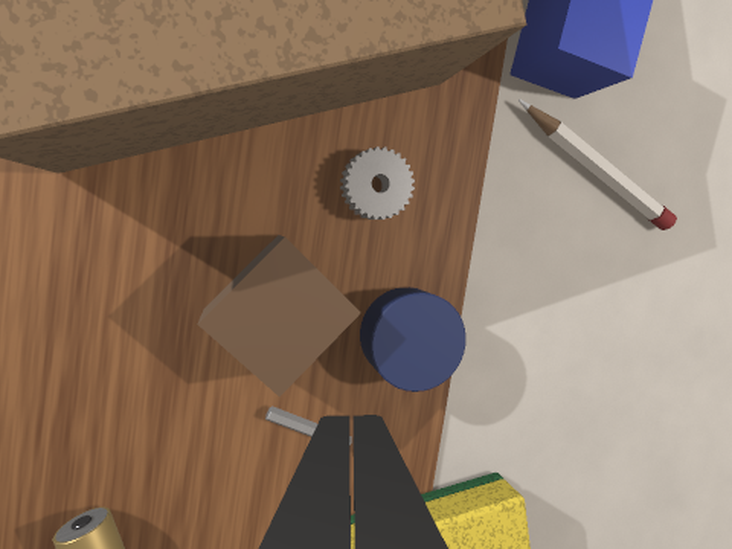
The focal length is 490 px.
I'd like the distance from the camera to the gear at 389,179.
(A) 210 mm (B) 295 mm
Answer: A
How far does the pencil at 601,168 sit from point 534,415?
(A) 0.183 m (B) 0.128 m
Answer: B
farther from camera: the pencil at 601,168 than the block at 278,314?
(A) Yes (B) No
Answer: A
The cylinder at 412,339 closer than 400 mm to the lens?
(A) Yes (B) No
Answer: A
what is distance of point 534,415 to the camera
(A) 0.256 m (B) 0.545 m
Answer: A
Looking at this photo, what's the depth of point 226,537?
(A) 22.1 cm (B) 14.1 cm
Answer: A
